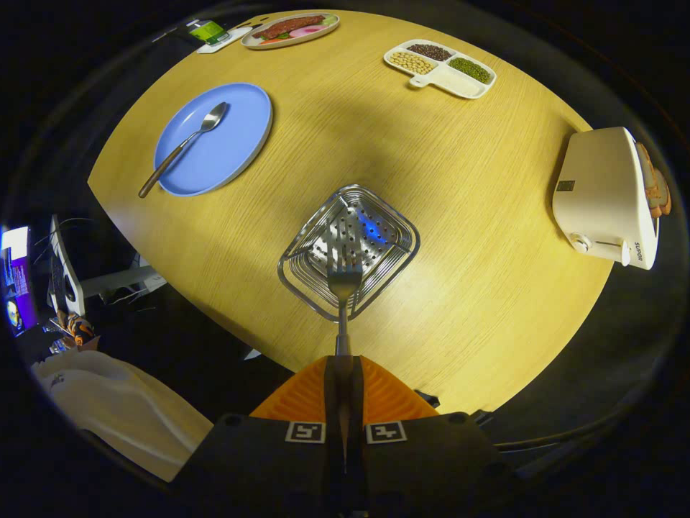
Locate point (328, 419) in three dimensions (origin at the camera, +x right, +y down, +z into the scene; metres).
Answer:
(-0.006, 0.071, 0.071)

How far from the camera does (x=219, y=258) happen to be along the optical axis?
0.28 meters

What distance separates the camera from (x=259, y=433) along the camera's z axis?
0.177 feet

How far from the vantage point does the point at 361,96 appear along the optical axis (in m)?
0.24

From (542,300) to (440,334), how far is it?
0.17m

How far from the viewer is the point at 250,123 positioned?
0.25 meters

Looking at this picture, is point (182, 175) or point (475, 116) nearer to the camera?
point (475, 116)

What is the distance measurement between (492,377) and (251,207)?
442mm

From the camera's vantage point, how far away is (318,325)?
278 mm

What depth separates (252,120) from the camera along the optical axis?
245 mm

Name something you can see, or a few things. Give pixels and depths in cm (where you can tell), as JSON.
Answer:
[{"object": "bench", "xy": [456, 187], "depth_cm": 24.1}, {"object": "blue plate", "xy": [241, 137], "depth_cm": 25.1}, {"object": "wire cutlery holder", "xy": [348, 248]}, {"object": "spoon", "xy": [187, 144], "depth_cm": 25.5}, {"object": "fork", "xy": [343, 302], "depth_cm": 16.4}]

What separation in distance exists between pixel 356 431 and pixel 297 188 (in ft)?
0.87

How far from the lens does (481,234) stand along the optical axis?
24.5 cm

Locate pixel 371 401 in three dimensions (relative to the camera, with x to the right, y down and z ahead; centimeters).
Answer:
(1.2, 7.1, 8.5)

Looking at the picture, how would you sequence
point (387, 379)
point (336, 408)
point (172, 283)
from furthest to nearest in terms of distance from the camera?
point (172, 283), point (387, 379), point (336, 408)

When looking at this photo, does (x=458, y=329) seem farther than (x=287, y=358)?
No

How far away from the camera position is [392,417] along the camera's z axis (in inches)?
2.80

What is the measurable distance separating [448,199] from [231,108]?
0.33 metres
